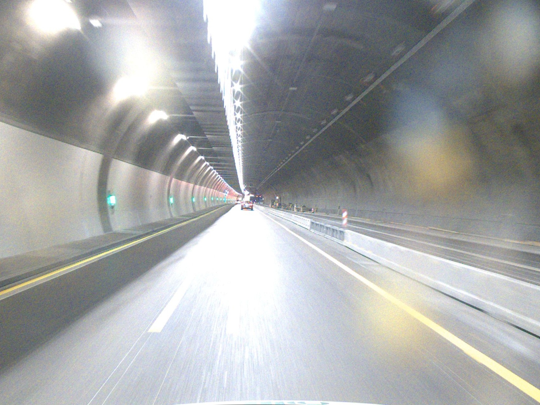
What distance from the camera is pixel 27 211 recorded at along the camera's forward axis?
14.2 m

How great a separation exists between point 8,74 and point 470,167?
69.5 ft

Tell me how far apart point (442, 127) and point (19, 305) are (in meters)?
22.9

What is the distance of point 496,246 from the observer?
1919cm

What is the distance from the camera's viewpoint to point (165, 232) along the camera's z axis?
24.9m

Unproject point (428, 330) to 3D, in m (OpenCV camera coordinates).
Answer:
(1.89, 1.46, 6.56)

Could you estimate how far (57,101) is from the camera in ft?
48.1

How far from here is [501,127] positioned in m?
21.6

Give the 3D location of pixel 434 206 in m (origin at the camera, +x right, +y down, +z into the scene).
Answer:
(9.55, 0.19, 31.95)

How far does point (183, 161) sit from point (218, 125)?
47.8 feet

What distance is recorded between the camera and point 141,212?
30286 millimetres

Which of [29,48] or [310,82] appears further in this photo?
[310,82]

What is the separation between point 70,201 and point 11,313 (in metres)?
11.4

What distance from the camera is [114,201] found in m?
23.9

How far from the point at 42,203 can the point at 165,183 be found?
23927 mm

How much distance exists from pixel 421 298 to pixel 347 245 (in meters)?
10.0

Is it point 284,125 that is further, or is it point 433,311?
point 284,125

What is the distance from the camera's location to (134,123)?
23.3 meters

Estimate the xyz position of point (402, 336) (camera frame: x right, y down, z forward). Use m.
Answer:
(1.51, 1.46, 6.28)

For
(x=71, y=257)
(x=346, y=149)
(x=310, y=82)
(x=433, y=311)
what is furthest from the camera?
(x=346, y=149)

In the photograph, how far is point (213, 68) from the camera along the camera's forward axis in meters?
16.9

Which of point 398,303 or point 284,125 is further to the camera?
point 284,125

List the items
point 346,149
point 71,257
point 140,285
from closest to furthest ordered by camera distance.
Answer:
point 140,285
point 71,257
point 346,149
